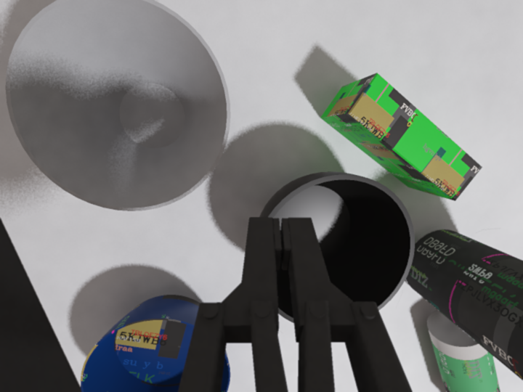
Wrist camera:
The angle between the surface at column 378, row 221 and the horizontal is 76 degrees.
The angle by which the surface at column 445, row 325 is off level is 90 degrees.
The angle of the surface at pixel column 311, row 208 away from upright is 90 degrees.
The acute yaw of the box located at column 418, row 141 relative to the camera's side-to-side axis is 35 degrees.
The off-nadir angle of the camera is 15 degrees.
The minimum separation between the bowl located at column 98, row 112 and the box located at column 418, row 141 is 7.1 cm.
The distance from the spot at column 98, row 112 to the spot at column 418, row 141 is 20.6 cm.
